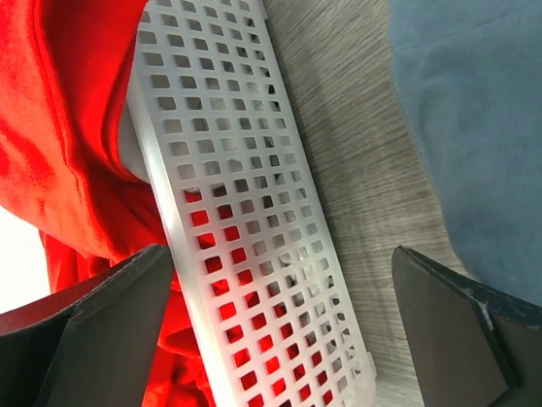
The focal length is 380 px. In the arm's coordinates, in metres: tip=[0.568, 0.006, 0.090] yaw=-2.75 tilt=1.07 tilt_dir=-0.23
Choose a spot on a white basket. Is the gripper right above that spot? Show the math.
White basket: at (216, 127)
Spot straight below the gripper: (404, 216)
Offset right in the picture ≈ -0.060 m
Offset up in the picture ≈ 0.042 m
Picture right, in the arm's axes = (cos(yaw), sin(yaw)) = (cos(-2.75), sin(-2.75)) = (-0.924, -0.382)
Picture up, in the arm's axes = (-sin(yaw), cos(yaw)) = (0.382, -0.924)
Move = offset right × picture right + offset up × picture up = -0.060 × (-0.924, -0.382) + 0.042 × (0.382, -0.924) = (0.071, -0.016) m
New position = tip + move = (0.568, 0.006) + (0.071, -0.016) = (0.639, -0.010) m
Length of the move = √(0.071² + (-0.016)²) = 0.073 m
Lined up (within 0.02 m)? 0.073 ≥ 0.02, so no
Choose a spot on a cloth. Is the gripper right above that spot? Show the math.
Cloth: at (496, 68)
Spot straight below the gripper: (404, 216)
Offset right in the picture ≈ 0.035 m
Offset up in the picture ≈ 0.069 m
Picture right, in the arm's axes = (cos(yaw), sin(yaw)) = (cos(-2.75), sin(-2.75)) = (-0.924, -0.382)
Picture up, in the arm's axes = (-sin(yaw), cos(yaw)) = (0.382, -0.924)
Move = offset right × picture right + offset up × picture up = 0.035 × (-0.924, -0.382) + 0.069 × (0.382, -0.924) = (-0.006, -0.077) m
New position = tip + move = (0.568, 0.006) + (-0.006, -0.077) = (0.562, -0.071) m
Length of the move = √((-0.006)² + (-0.077)²) = 0.077 m
Lined up (within 0.02 m)? 0.077 ≥ 0.02, so no
